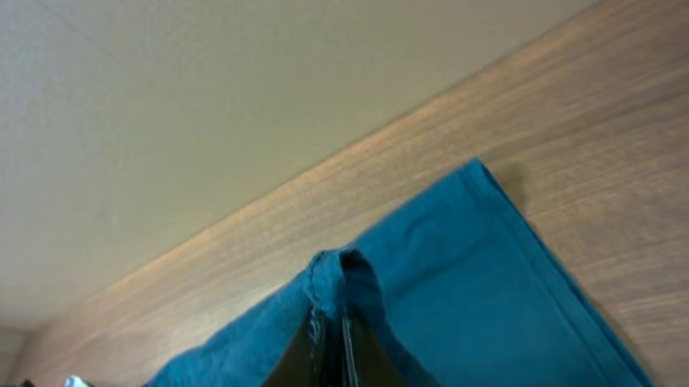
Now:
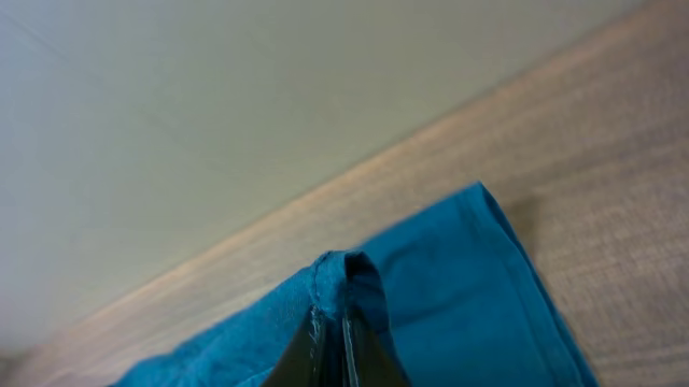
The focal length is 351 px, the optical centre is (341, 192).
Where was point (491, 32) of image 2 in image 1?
[477, 27]
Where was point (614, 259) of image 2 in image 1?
[566, 206]
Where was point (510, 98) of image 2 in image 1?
[492, 81]
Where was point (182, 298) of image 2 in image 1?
[207, 262]
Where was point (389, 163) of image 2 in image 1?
[390, 138]
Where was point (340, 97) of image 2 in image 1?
[350, 82]
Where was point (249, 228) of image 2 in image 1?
[264, 198]
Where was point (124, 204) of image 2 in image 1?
[151, 181]
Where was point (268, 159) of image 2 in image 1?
[285, 137]
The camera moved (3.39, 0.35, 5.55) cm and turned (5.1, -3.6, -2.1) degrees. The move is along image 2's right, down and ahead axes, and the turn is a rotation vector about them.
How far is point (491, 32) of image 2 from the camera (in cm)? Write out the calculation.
Match in image 1: (477, 27)
Lens distortion: small
Corrected for the turn = (477, 27) rotated by (-5.1, 3.6, 2.1) degrees = (503, 65)
Parallax in y = 65 - 32 = 33 px
Pixels from centre = 65 - 192 = -127 px
Depth = (focal length · move down - pixels from centre · move ahead) / parallax = (351 · 0.35 - (-127) · 5.55) / 33 = (122.85 - (-704.85)) / 33 = 827.7 / 33 = 25.1 cm
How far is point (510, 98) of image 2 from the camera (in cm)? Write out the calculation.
Match in image 1: (492, 81)
Lens distortion: small
Corrected for the turn = (492, 81) rotated by (-5.1, 3.6, 2.1) degrees = (518, 118)
Parallax in y = 118 - 98 = 20 px
Pixels from centre = 118 - 192 = -74 px
Depth = (focal length · move down - pixels from centre · move ahead) / parallax = (351 · 0.35 - (-74) · 5.55) / 20 = (122.85 - (-410.7)) / 20 = 533.55 / 20 = 26.7 cm
